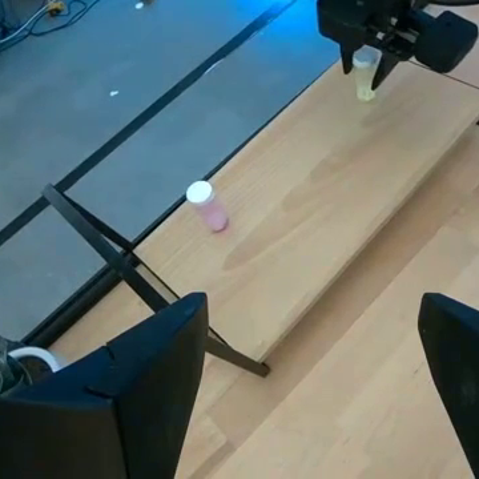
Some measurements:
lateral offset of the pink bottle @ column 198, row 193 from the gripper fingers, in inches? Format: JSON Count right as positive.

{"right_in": -3.4}

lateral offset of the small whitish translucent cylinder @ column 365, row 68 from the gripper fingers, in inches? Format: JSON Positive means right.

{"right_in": 3.6}

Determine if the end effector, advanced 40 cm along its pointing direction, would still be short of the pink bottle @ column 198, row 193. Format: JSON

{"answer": false}

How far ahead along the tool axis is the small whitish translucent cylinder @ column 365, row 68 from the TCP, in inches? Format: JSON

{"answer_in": 16.7}

